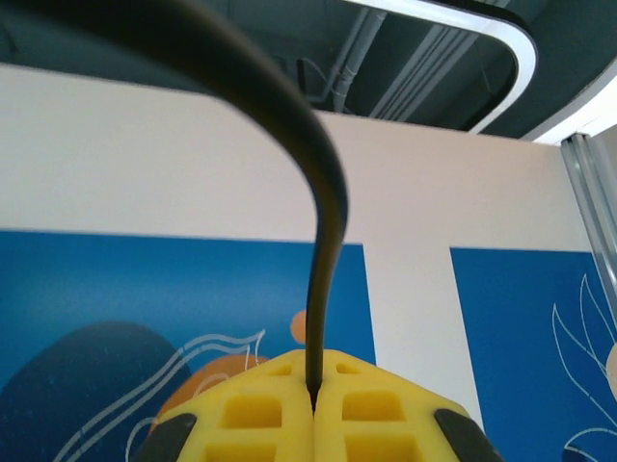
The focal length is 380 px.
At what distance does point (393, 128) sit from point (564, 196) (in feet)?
0.997

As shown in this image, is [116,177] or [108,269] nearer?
[108,269]

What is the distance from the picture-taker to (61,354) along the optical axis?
0.331m

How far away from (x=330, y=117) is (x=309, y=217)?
0.500ft

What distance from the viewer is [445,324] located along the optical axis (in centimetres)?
45.4

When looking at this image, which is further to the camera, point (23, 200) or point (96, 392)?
point (23, 200)

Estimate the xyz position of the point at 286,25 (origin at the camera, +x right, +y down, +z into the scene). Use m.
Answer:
(-0.108, -0.990, 1.818)

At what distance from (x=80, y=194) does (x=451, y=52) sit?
1818 mm

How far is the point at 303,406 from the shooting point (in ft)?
0.223

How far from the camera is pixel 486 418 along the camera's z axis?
428mm

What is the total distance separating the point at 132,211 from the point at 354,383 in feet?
1.240

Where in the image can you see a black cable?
(327, 221)

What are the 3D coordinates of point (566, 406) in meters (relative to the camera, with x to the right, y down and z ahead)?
(0.318, 0.218, 0.464)

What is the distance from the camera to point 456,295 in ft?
1.552

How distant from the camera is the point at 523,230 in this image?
21.46 inches

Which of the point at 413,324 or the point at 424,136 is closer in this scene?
the point at 413,324

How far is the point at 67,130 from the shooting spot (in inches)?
15.88

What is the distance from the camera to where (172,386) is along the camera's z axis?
1.142 ft
